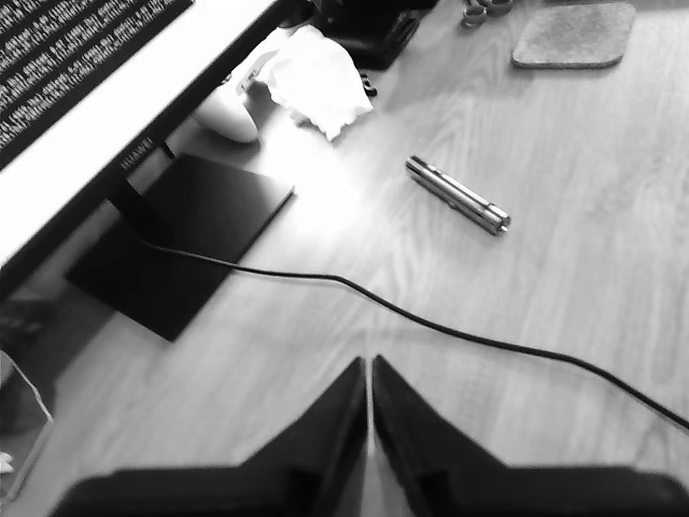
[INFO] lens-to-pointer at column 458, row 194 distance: 15 inches
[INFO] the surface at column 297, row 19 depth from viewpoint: 23 inches
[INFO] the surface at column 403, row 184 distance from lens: 17 inches
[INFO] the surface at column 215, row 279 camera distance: 17 inches
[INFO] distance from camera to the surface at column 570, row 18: 19 inches
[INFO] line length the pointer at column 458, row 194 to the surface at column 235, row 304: 8 inches
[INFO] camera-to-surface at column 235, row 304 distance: 16 inches
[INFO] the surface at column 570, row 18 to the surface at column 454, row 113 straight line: 6 inches
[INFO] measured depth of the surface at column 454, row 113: 19 inches
